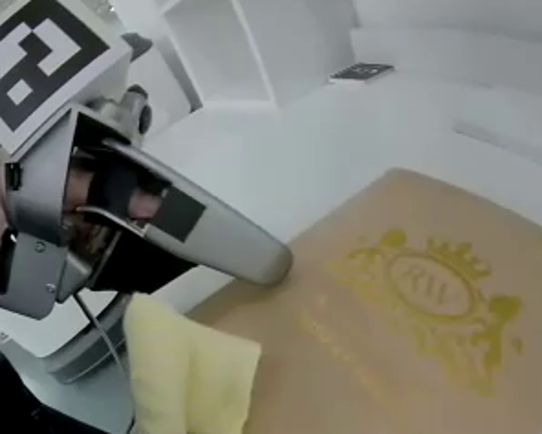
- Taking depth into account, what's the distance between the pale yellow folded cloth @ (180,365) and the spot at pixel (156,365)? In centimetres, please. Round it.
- It's about 1 centimetre.
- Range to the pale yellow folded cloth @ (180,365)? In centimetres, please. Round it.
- Approximately 8 centimetres.
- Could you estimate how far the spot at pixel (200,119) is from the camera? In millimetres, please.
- 640 millimetres from the camera.
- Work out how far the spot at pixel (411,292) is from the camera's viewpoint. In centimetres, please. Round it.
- 13 centimetres from the camera.
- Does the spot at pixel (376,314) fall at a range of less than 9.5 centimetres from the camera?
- No.
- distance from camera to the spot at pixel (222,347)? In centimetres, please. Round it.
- 10 centimetres.
